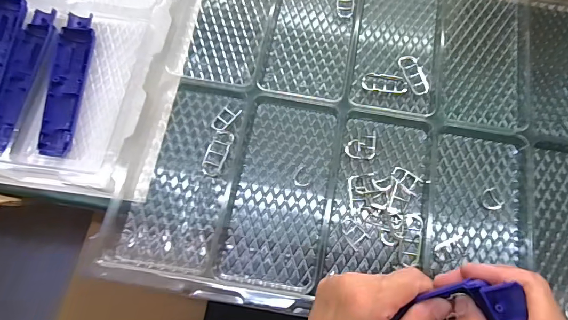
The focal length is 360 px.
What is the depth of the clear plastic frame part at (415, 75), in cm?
43.3
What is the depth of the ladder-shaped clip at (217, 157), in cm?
39.6
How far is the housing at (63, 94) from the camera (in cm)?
40.5
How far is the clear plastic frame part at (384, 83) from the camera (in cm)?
43.0
